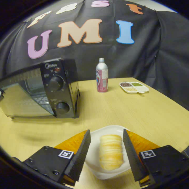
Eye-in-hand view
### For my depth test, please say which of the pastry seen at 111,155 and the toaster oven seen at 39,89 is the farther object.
That's the toaster oven.

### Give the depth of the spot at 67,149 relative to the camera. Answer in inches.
Roughly 3.1 inches from the viewpoint.

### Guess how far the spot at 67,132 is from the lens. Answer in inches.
About 8.7 inches.

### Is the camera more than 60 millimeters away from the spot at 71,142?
Yes

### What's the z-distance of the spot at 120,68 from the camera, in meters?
It's about 0.698 meters away.

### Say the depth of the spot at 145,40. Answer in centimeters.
51.7 centimeters from the camera.

